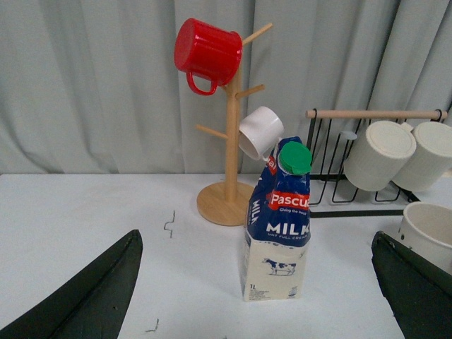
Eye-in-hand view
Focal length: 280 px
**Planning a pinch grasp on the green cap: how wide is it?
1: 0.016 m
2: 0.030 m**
2

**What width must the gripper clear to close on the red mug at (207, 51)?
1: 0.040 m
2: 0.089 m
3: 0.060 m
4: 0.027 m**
2

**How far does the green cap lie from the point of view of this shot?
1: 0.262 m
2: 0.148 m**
1

